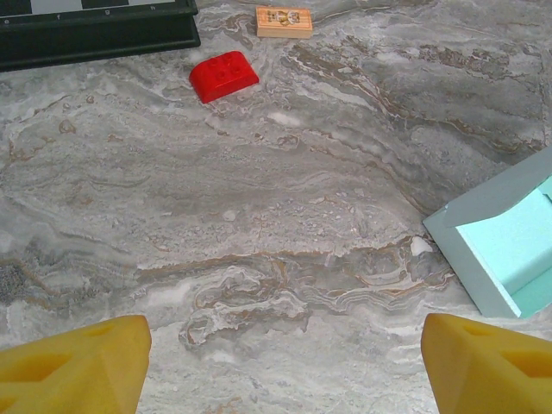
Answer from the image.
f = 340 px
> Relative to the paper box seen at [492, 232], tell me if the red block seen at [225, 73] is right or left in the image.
left
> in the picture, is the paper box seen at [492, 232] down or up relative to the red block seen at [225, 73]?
down
